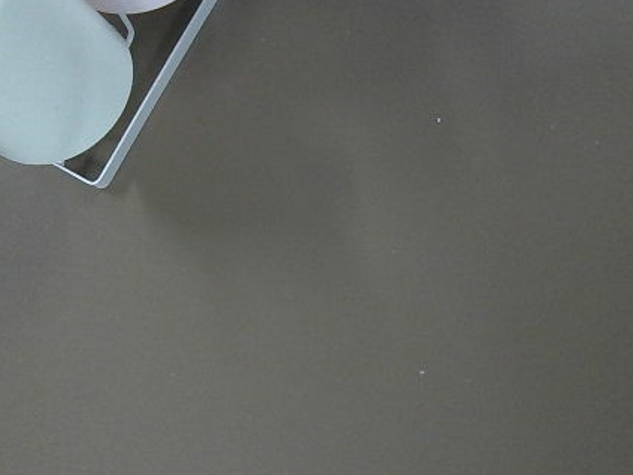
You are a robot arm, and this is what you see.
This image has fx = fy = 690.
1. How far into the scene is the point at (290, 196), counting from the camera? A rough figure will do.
The distance from the camera to the point at (290, 196) is 37 centimeters.
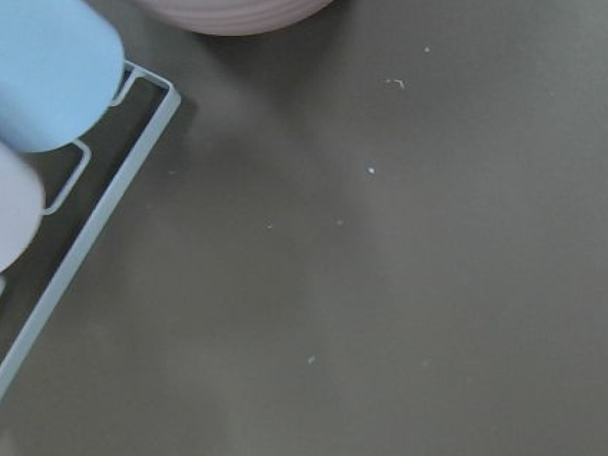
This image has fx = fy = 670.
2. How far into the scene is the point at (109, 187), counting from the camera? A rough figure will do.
The distance from the camera to the point at (109, 187) is 38 centimeters.
